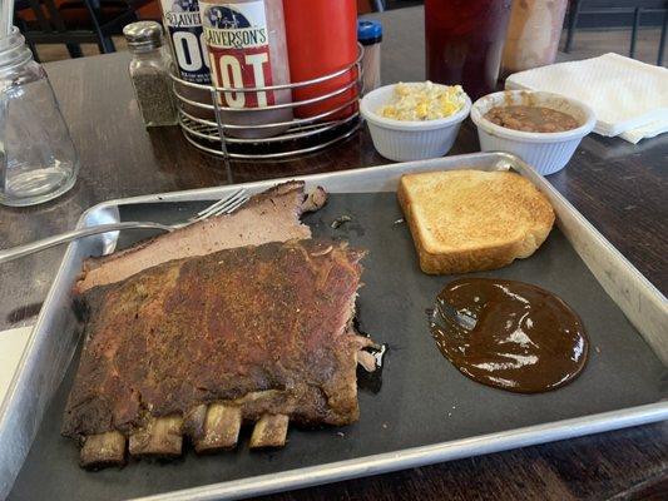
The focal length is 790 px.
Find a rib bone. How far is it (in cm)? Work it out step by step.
Location: (158, 437)
Opposite edges: (130, 449), (182, 428)
Apparent size = sqrt((182 - 130)^2 + (449 - 428)^2) = 56 px
Physical size: about 3.1 cm
Distance from the camera = focal length * physical size / apparent size = 790 * 3.1 / 56 = 43.7 cm
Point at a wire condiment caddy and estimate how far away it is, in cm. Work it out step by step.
Location: (293, 128)
Opposite edges: (181, 125), (359, 110)
Apparent size = sqrt((359 - 181)^2 + (125 - 110)^2) = 179 px
Physical size: about 15.7 cm
Distance from the camera = focal length * physical size / apparent size = 790 * 15.7 / 179 = 69.3 cm
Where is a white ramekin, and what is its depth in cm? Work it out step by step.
Location: (533, 143)
Opposite edges: (471, 119), (588, 133)
Apparent size = sqrt((588 - 471)^2 + (133 - 119)^2) = 118 px
Physical size: about 9.3 cm
Distance from the camera = focal length * physical size / apparent size = 790 * 9.3 / 118 = 62.3 cm
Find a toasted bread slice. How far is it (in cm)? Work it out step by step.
Location: (473, 218)
Opposite edges: (404, 213), (553, 222)
Apparent size = sqrt((553 - 404)^2 + (222 - 213)^2) = 149 px
Physical size: about 10.7 cm
Distance from the camera = focal length * physical size / apparent size = 790 * 10.7 / 149 = 56.7 cm
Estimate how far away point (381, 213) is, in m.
0.60
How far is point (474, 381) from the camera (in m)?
0.47
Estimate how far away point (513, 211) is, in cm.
56.6
